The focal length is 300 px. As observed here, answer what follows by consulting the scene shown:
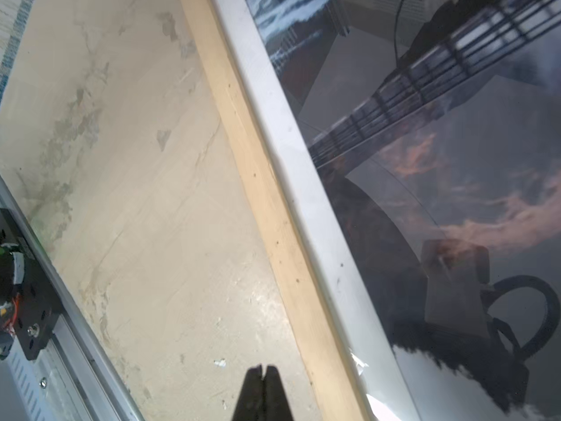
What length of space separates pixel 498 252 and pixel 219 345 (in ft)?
0.527

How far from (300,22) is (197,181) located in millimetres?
121

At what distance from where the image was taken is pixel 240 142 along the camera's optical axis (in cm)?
20.2

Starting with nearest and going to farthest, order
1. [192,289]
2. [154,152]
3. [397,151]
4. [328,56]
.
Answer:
[397,151] < [328,56] < [192,289] < [154,152]

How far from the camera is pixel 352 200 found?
16.5 cm

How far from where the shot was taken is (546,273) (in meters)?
0.126

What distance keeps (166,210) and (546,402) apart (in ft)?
0.767

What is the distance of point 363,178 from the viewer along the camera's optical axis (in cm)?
16.4

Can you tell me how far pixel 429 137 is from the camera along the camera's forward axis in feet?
0.494

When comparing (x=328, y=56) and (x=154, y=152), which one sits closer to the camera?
(x=328, y=56)

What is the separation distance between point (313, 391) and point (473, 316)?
0.086 m

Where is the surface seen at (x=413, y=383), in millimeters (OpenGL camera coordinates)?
(61, -76, -142)

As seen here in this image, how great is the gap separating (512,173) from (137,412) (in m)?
0.283

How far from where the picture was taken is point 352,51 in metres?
0.174

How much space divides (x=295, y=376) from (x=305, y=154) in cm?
12.0

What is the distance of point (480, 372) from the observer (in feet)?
0.431

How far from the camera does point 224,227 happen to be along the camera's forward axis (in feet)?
0.669

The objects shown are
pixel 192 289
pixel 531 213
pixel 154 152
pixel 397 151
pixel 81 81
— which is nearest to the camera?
pixel 531 213

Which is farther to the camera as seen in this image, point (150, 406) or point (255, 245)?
point (150, 406)

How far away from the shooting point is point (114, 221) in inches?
10.36

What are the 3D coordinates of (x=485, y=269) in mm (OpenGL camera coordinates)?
(87, -24, -135)

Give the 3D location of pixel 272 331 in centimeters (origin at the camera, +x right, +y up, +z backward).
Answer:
(-0.5, -6.8, -17.9)
